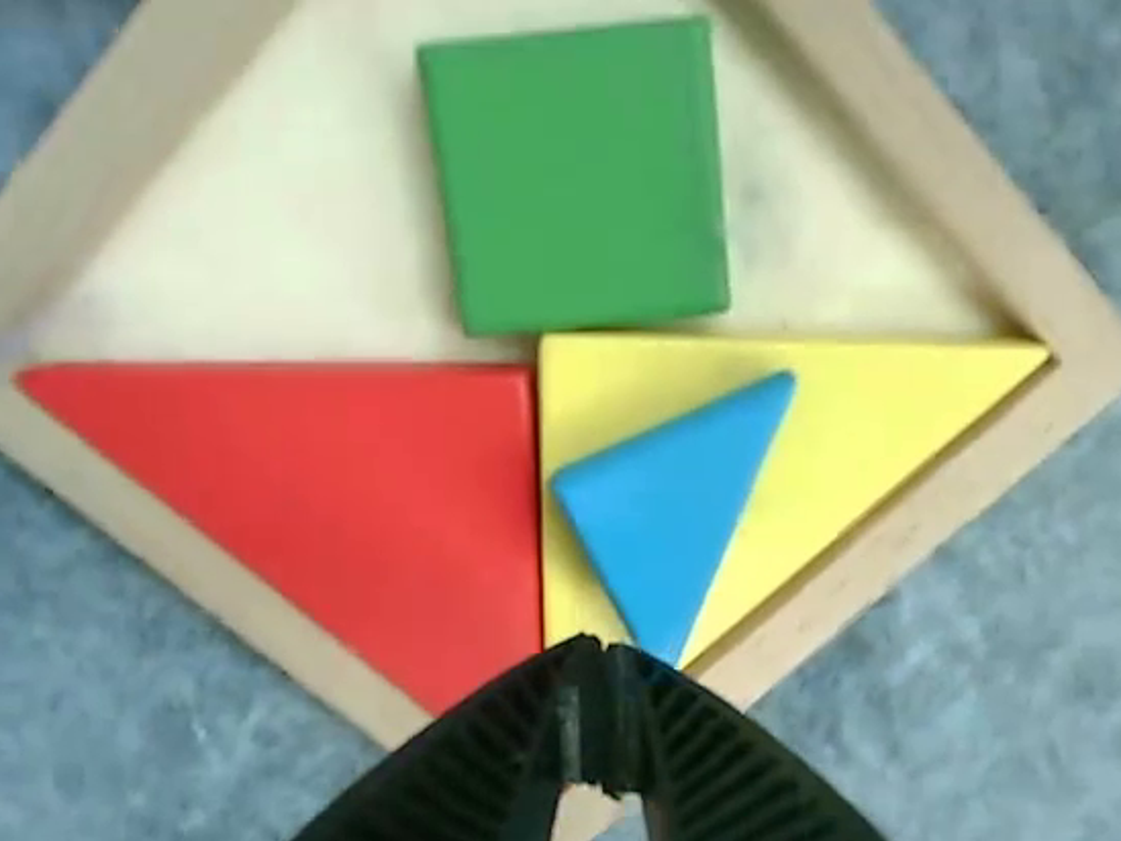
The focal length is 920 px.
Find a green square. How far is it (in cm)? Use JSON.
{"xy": [576, 172], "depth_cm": 11.6}
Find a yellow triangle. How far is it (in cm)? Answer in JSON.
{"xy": [897, 409], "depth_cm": 12.7}
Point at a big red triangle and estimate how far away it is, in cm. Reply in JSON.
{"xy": [337, 513], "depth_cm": 13.0}
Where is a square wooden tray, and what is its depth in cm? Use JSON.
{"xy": [1019, 276], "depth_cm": 12.3}
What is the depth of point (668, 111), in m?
0.114
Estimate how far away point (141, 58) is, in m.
0.113
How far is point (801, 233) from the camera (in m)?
0.125
